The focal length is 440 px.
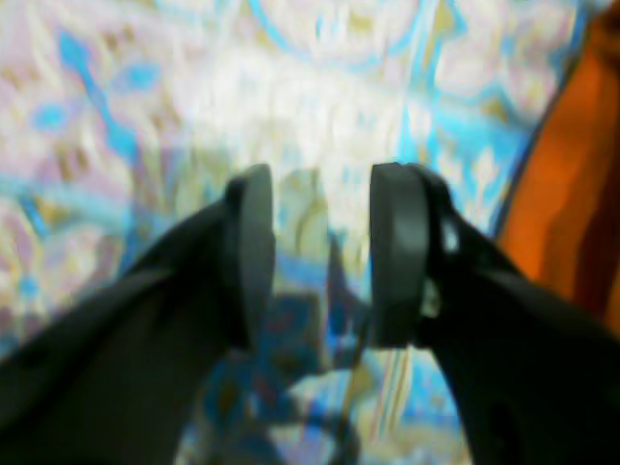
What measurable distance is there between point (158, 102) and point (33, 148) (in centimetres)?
5.5

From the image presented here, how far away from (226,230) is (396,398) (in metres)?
0.14

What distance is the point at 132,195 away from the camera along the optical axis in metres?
0.19

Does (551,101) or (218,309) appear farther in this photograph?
(551,101)

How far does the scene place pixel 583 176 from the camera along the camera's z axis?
7.61 inches

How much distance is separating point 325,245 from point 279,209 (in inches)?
1.02

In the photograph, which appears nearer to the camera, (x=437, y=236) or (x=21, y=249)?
(x=437, y=236)

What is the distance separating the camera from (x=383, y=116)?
0.20 m

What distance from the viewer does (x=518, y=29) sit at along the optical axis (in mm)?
207

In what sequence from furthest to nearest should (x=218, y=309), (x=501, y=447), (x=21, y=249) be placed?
(x=21, y=249) > (x=218, y=309) > (x=501, y=447)

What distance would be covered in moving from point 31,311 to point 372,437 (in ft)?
0.50

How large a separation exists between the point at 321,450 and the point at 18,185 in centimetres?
17.1

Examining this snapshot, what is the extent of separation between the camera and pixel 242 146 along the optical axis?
0.20m

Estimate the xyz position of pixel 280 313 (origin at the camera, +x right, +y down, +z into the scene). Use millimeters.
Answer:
(-12, 35, 192)

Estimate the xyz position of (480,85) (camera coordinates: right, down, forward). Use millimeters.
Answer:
(82, -71, 204)

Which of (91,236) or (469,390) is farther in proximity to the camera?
(91,236)

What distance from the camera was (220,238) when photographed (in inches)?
3.61

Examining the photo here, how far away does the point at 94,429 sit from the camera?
60mm

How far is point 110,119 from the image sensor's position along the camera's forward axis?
7.66 inches

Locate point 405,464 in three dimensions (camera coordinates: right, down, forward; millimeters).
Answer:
(42, 101, 190)

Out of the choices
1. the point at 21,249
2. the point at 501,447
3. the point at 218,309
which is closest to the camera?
the point at 501,447

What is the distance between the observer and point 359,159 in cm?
19.8

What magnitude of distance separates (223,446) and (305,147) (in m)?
0.13
